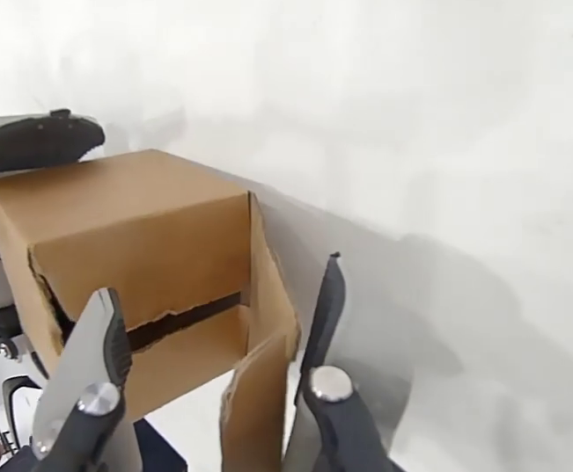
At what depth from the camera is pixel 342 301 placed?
0.102 meters

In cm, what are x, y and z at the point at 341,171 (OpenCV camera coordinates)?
(1.6, -2.0, 13.6)

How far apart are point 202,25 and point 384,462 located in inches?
6.13

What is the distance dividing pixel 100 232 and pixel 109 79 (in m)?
0.128

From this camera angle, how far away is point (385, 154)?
125 millimetres

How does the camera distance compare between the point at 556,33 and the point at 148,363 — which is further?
the point at 148,363

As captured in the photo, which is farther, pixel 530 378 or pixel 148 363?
pixel 148 363

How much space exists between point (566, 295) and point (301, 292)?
3.37 inches

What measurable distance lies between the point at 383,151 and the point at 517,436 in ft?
0.290

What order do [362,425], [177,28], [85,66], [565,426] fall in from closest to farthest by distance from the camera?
1. [362,425]
2. [565,426]
3. [177,28]
4. [85,66]

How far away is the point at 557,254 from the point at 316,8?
0.091m

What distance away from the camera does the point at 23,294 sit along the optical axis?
13.7 cm

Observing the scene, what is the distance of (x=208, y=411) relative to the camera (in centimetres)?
25.3

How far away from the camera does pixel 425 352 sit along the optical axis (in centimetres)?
13.1

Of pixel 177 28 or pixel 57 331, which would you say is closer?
pixel 57 331

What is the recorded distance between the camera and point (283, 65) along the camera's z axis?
141 mm

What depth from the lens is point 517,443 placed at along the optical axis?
0.386ft

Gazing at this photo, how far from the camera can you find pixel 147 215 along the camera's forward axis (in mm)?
134

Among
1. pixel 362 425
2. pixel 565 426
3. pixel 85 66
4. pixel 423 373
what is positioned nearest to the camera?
pixel 362 425

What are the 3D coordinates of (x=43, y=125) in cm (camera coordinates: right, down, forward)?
(-9.3, -4.3, 15.3)

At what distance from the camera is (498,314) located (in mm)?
113

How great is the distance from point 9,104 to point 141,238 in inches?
11.91

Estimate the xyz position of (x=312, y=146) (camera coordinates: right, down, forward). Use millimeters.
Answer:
(7, -29, 141)
